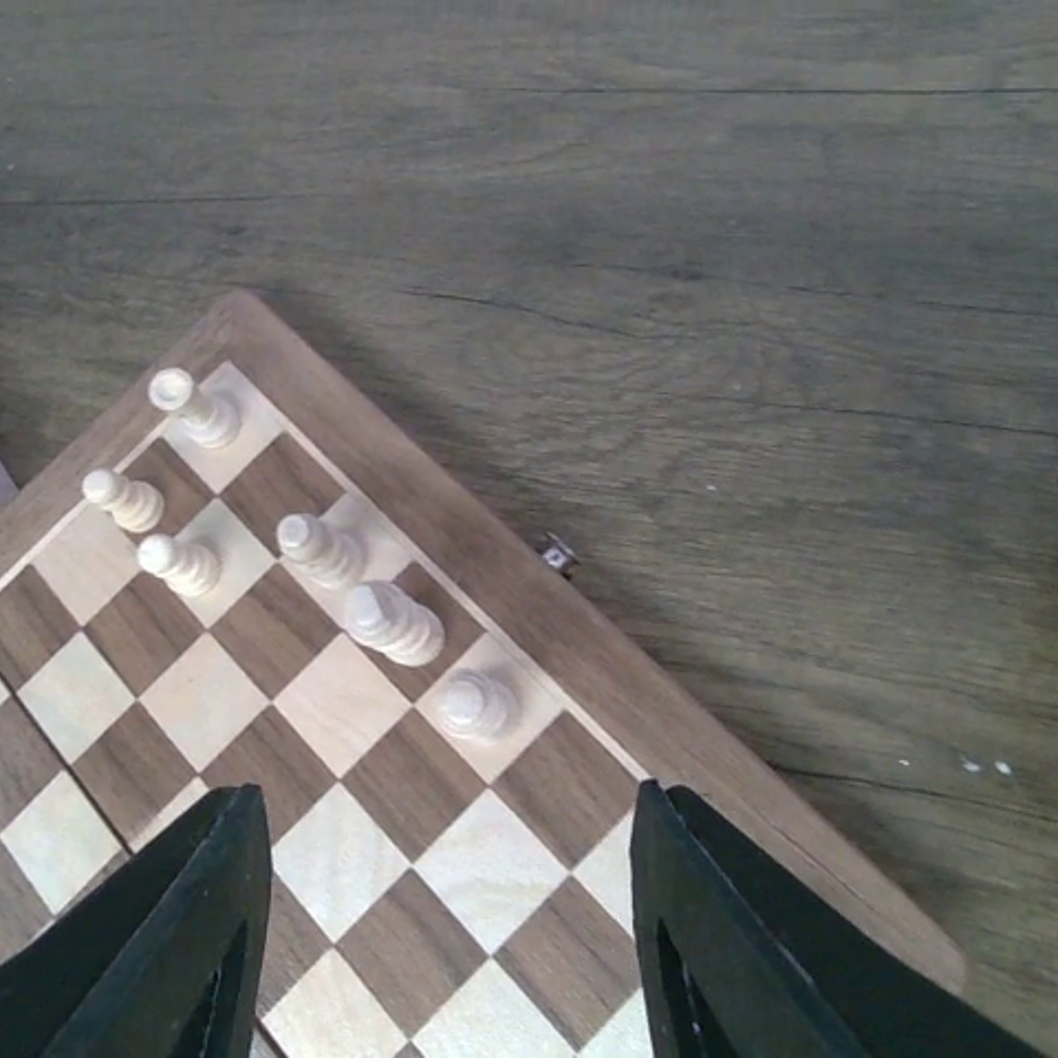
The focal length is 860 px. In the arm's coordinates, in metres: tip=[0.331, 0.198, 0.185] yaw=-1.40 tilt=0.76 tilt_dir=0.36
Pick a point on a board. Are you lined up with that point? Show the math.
Board: pixel (450, 887)
Going straight down, the gripper lands at: (545, 817)
Gap right in the picture ~ -0.025 m
Gap up in the picture ~ -0.018 m
Picture right, in the arm's axes = (cos(yaw), sin(yaw)) = (cos(-1.40), sin(-1.40)) = (0.170, -0.985)
Picture up, in the arm's axes = (-sin(yaw), cos(yaw)) = (0.985, 0.170)
Move = gap right * picture right + gap up * picture up = -0.025 * (0.170, -0.985) + (-0.018) * (0.985, 0.170) = (-0.022, 0.022) m
Goal = tip + move = (0.331, 0.198) + (-0.022, 0.022) = (0.309, 0.220) m
Length of the move = sqrt((-0.022)**2 + 0.022**2) = 0.031 m
Lined up (within 0.02 m)? 0.031 >= 0.02, so no
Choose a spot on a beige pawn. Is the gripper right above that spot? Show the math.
Beige pawn: pixel (133, 501)
Going straight down, the gripper lands at: (545, 817)
Gap right in the picture ~ -0.120 m
Gap up in the picture ~ 0.091 m
Picture right, in the arm's axes = (cos(yaw), sin(yaw)) = (cos(-1.40), sin(-1.40)) = (0.170, -0.985)
Picture up, in the arm's axes = (-sin(yaw), cos(yaw)) = (0.985, 0.170)
Move = gap right * picture right + gap up * picture up = -0.120 * (0.170, -0.985) + 0.091 * (0.985, 0.170) = (0.069, 0.134) m
Goal = tip + move = (0.331, 0.198) + (0.069, 0.134) = (0.400, 0.332) m
Length of the move = sqrt(0.069**2 + 0.134**2) = 0.151 m
Lined up (within 0.02 m)? 0.151 >= 0.02, so no
